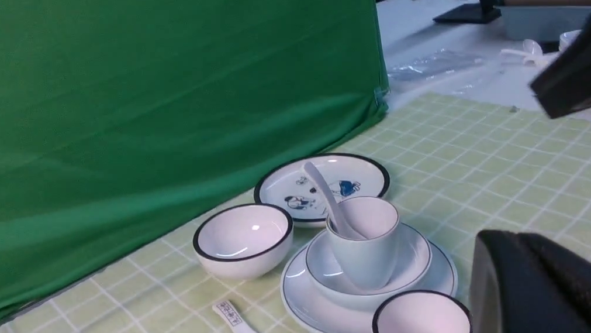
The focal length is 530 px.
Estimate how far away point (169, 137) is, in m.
0.71
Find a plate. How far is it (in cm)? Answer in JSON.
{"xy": [356, 177], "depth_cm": 77.5}
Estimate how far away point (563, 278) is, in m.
0.09
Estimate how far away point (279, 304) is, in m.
0.56
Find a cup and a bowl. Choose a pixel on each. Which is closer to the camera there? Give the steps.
Cup: pixel (364, 256), depth ≈ 50.3 cm
Bowl: pixel (242, 243), depth ≈ 62.3 cm
Comparison: 50.3 < 62.3
Closer to the camera: cup
